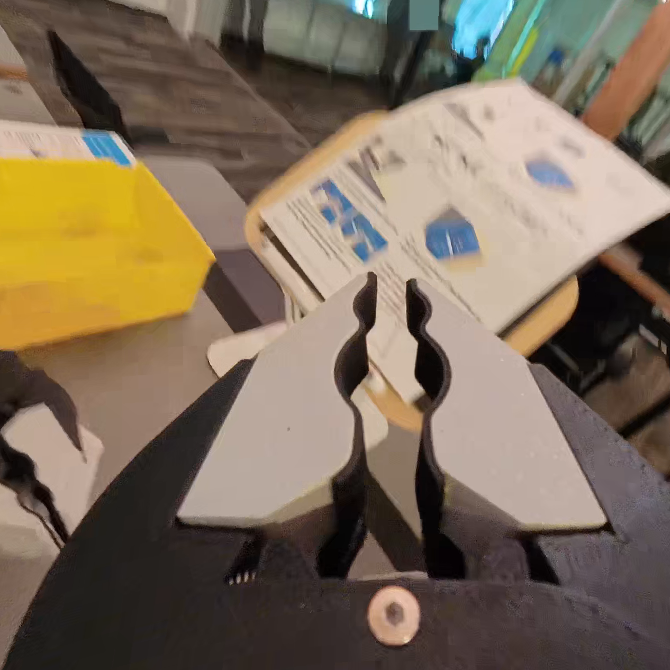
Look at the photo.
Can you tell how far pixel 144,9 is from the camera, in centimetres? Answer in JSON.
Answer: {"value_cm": 475.0}
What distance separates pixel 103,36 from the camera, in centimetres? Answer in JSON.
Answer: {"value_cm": 392.3}
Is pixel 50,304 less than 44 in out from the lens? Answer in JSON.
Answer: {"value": true}
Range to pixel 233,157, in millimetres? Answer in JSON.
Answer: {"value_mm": 3301}
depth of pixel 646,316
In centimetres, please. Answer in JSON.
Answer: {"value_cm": 129.8}
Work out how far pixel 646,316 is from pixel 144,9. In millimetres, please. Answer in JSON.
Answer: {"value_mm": 5695}
